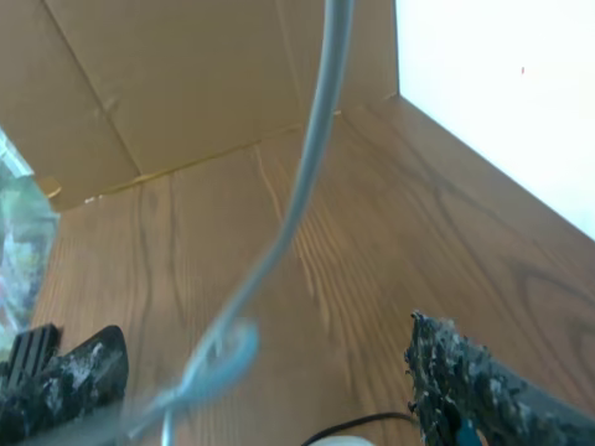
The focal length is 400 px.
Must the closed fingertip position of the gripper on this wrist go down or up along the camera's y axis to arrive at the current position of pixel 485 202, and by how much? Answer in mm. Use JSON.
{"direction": "up", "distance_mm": 64}

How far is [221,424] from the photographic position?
0.447m

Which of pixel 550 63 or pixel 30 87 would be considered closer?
pixel 550 63

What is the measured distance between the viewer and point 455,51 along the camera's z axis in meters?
0.674

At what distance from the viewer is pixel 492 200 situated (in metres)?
0.619

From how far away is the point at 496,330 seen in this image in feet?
1.543

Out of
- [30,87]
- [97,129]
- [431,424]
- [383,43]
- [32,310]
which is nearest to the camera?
[431,424]

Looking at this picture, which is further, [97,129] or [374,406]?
[97,129]

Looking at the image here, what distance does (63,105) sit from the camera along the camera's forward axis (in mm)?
739

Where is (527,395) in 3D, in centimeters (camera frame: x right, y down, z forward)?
(3.6, 2.7, 6.7)

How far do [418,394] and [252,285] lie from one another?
0.499 meters

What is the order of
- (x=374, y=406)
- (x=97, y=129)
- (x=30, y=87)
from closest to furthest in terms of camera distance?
1. (x=374, y=406)
2. (x=30, y=87)
3. (x=97, y=129)

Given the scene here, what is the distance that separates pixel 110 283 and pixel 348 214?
1.356 feet

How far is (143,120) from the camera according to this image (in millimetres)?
801

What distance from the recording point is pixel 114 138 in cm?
80.5

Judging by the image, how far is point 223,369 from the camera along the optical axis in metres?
0.496

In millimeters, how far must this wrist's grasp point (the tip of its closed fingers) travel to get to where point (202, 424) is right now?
418

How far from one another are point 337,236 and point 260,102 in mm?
379

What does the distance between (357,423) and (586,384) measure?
0.728 feet

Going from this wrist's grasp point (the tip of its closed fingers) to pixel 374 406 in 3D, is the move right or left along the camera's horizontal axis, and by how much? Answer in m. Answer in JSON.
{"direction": "right", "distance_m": 0.090}

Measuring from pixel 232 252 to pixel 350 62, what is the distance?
481 mm

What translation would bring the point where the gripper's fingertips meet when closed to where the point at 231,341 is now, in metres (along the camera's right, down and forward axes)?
(-0.078, 0.122, 0.430)

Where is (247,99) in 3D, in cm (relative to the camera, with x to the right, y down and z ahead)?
(-10.7, -25.9, 83.6)

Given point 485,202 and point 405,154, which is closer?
point 485,202

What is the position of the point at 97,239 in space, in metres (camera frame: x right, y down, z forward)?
(-0.393, 0.033, 0.754)

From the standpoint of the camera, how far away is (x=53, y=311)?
63.0 cm
